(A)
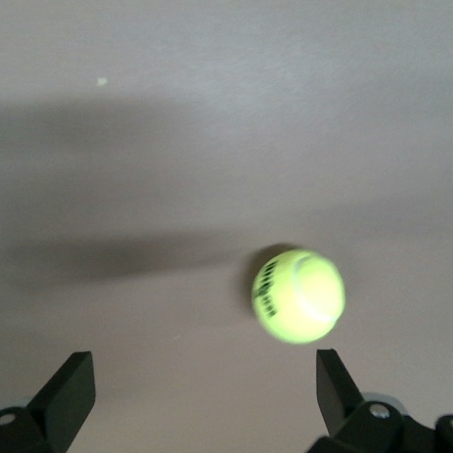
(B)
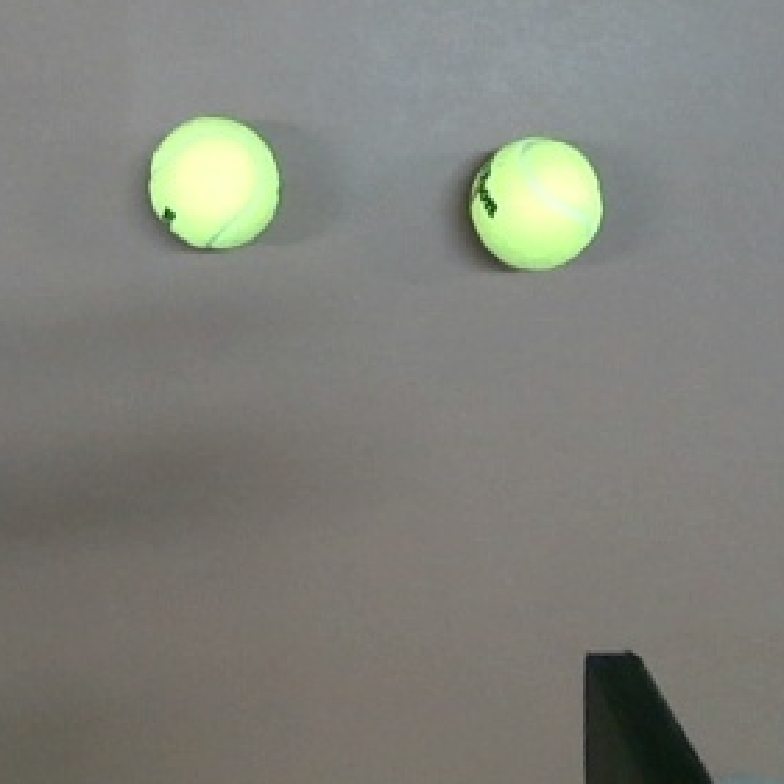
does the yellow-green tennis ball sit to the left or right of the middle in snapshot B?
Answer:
left
